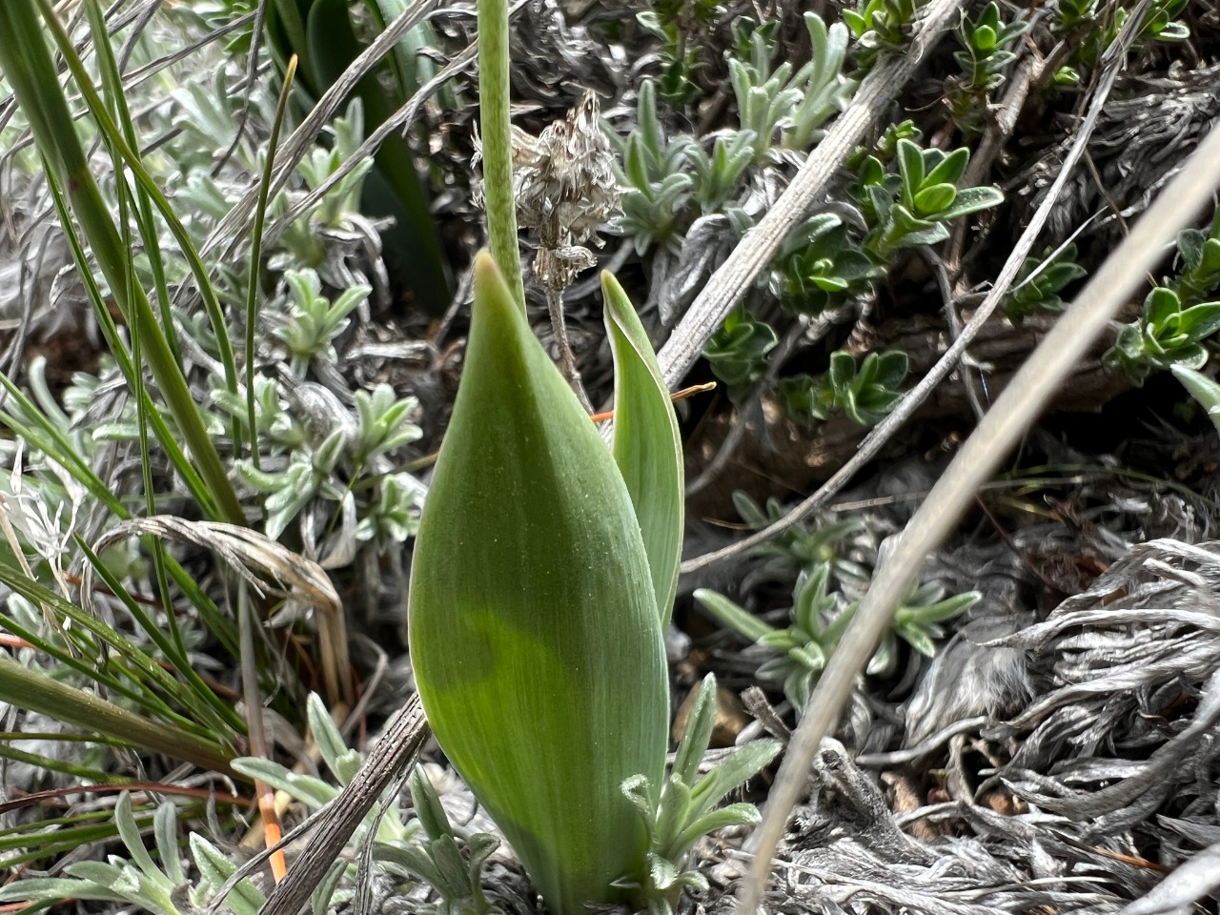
(1) The small green sprout @ column 831, row 627, length end to end, in cm?
Solution: 3.9cm.
(2) How wide is the dry seed head @ column 565, row 190, so I know how far to open the claw, in cm?
Solution: 1.6cm.
(3) what's the real distance the small green sprout @ column 831, row 627 to the orange pine needle @ column 672, row 397
I need it in cm.
Solution: 4.5cm.
